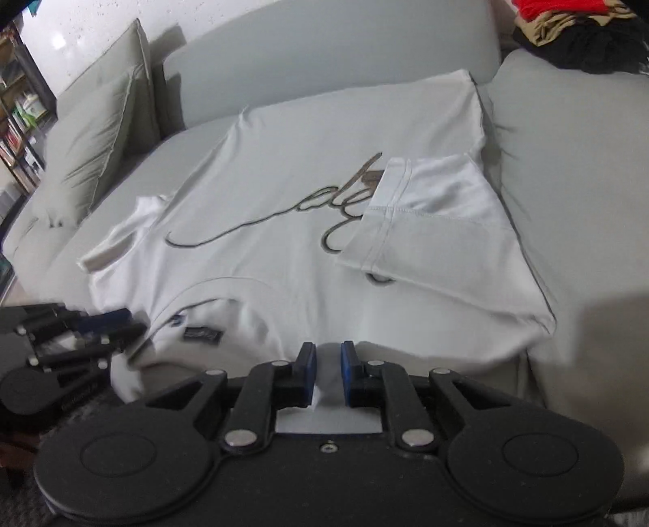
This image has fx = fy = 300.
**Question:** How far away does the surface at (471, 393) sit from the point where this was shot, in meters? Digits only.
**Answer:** 0.078

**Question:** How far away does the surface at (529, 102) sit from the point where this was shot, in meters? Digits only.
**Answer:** 0.278

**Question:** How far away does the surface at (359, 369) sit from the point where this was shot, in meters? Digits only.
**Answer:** 0.100

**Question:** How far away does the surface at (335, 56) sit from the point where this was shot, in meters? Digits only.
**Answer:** 0.492

